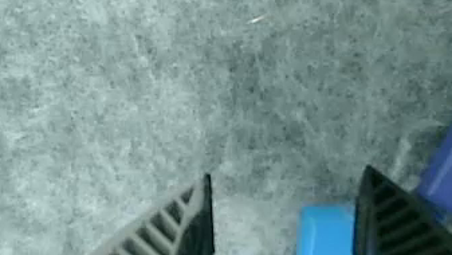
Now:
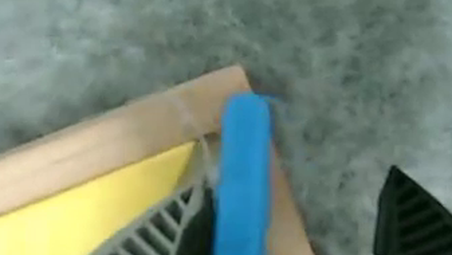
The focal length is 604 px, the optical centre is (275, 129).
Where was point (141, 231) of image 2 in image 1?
on the gripper
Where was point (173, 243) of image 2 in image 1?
on the gripper
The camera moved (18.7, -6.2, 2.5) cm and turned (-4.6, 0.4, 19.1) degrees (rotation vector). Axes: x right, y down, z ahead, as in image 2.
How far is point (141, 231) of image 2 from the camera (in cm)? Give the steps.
In image 1: it moves with the camera, so can't triangulate
Depth by eye ≈ 10.7 cm
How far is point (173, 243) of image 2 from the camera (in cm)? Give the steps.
In image 1: it moves with the camera, so can't triangulate
Depth by eye ≈ 10.5 cm
